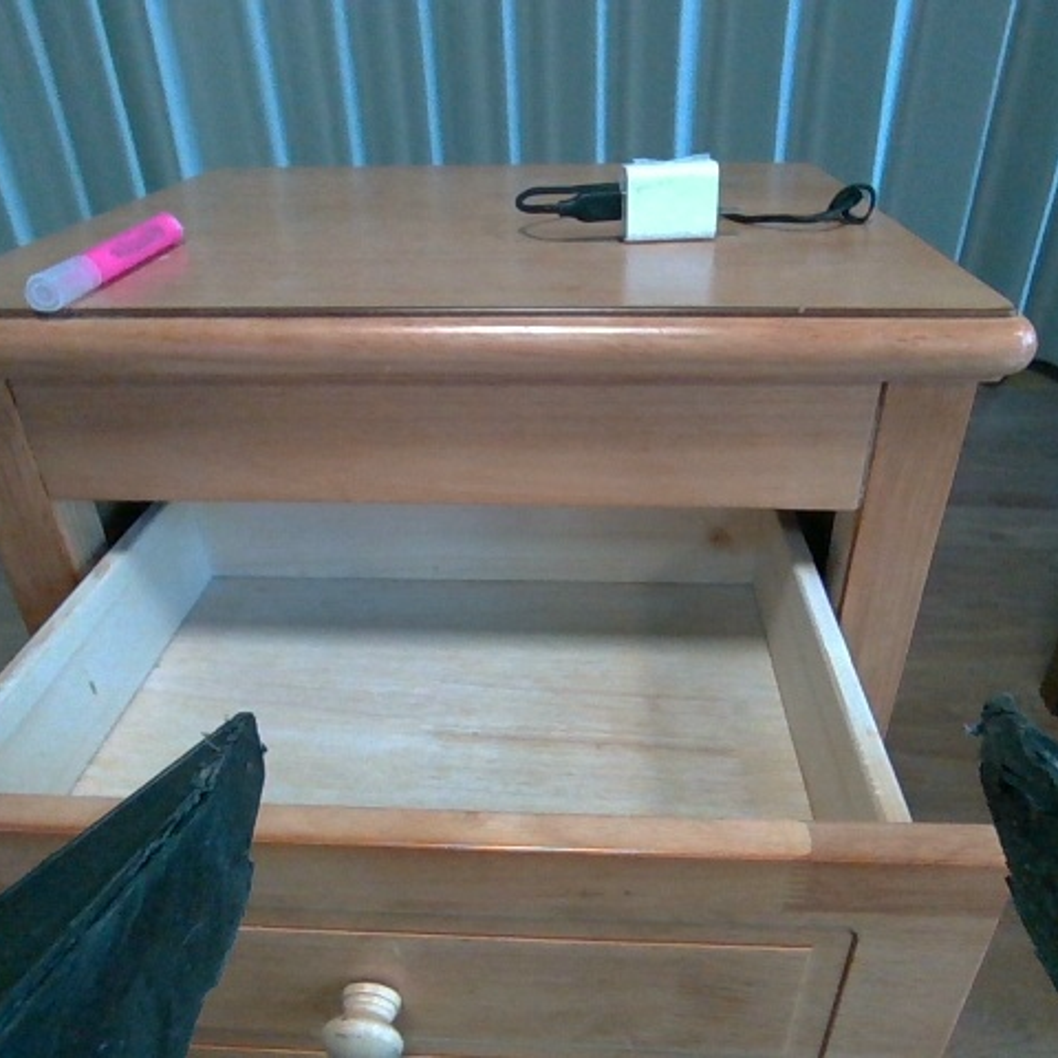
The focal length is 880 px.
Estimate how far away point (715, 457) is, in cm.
37.1
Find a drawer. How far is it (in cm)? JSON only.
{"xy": [525, 854], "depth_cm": 24.2}
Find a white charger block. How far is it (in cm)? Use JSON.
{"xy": [673, 197], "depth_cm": 44.0}
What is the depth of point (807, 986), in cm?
26.5
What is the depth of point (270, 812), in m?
0.251
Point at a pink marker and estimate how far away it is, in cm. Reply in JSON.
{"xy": [76, 276], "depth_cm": 37.4}
